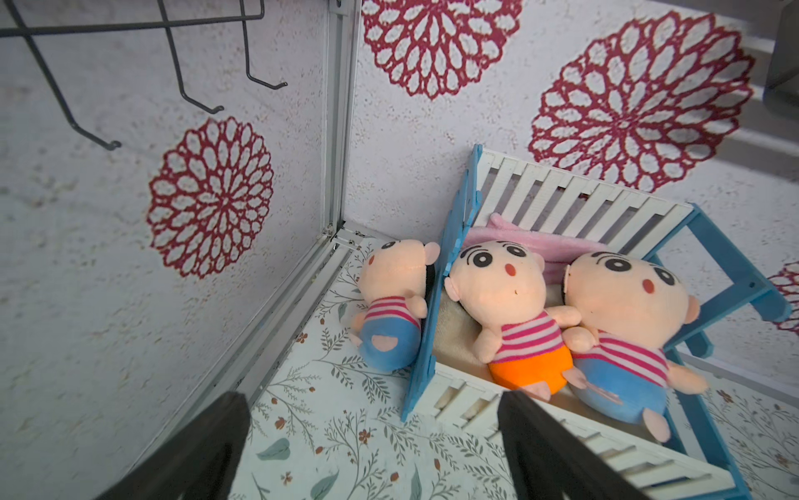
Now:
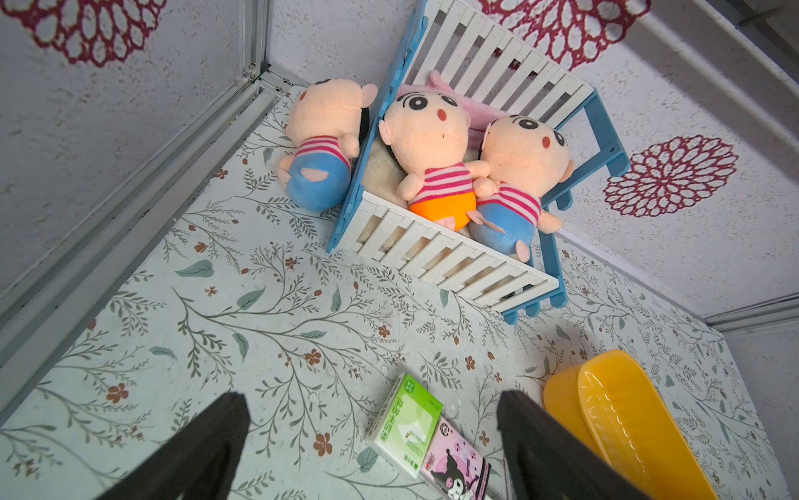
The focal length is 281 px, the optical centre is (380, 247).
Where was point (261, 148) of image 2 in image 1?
[337, 305]
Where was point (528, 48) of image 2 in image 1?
[594, 182]
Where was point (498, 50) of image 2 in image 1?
[561, 188]
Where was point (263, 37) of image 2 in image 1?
[341, 204]
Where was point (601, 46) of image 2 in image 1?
[686, 166]
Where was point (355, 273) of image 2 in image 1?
[435, 446]
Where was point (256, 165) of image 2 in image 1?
[332, 323]
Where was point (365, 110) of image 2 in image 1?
[429, 267]
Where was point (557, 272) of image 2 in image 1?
[724, 462]
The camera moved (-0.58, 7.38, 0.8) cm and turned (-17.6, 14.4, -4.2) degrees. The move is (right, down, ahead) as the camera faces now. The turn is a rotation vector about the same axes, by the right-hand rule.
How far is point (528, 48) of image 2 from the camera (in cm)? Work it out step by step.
Same point in image 1: (594, 182)
Lens distortion: small, but non-square pixels can throw off triangulation
Depth by eye ≈ 39.4 cm
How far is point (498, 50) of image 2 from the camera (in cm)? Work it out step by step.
Same point in image 1: (561, 188)
Lens distortion: small, but non-square pixels can throw off triangulation
Depth by eye ≈ 41.6 cm
